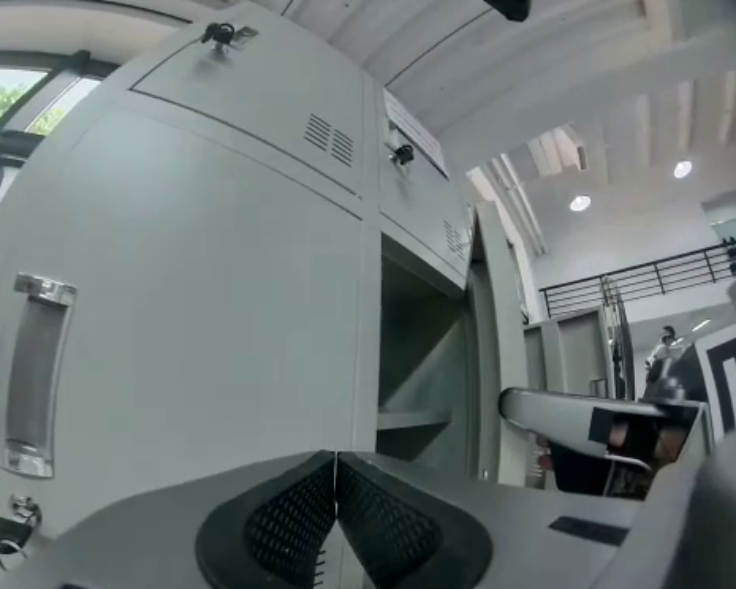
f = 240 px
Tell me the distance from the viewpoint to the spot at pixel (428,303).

approximately 20.3 in

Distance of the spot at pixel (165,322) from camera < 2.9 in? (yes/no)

no

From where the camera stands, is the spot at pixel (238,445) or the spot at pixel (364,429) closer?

the spot at pixel (238,445)

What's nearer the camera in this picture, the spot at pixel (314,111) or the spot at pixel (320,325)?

the spot at pixel (320,325)

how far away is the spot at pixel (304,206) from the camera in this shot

approximately 8.3 in

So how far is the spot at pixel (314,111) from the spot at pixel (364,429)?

approximately 14.6 in

